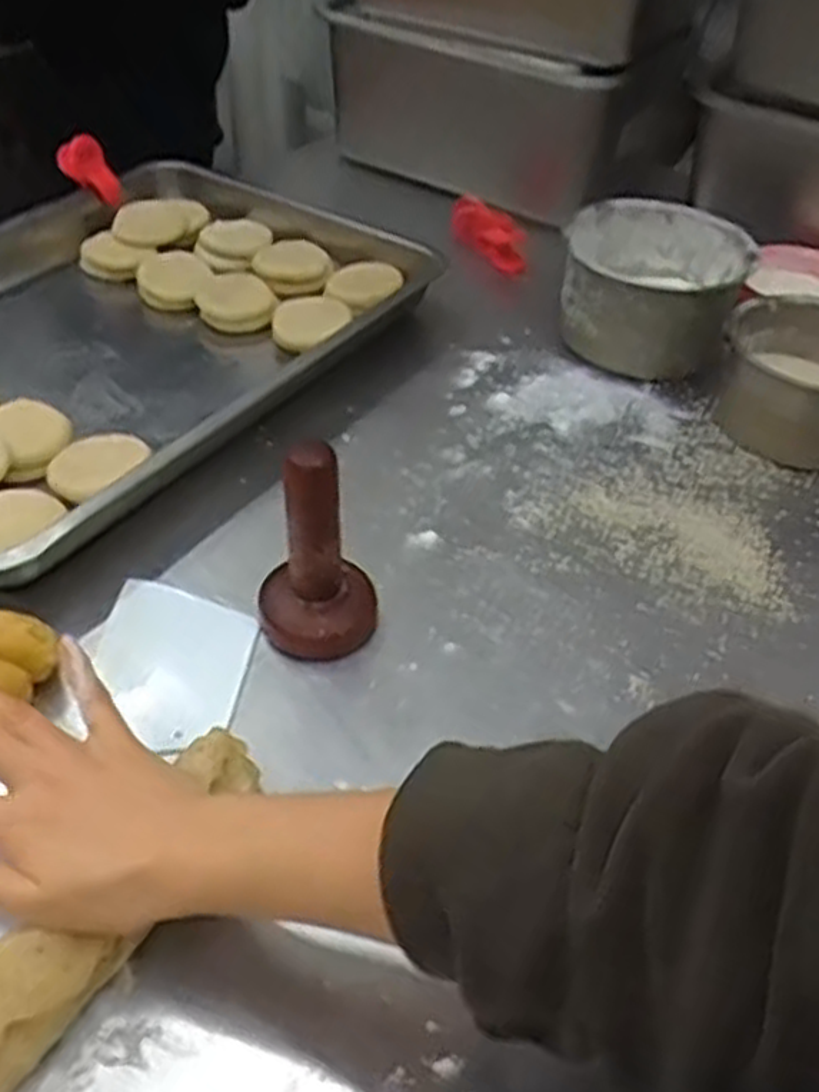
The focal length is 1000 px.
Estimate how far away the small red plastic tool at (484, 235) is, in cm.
95.4
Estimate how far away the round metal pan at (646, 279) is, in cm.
82.7
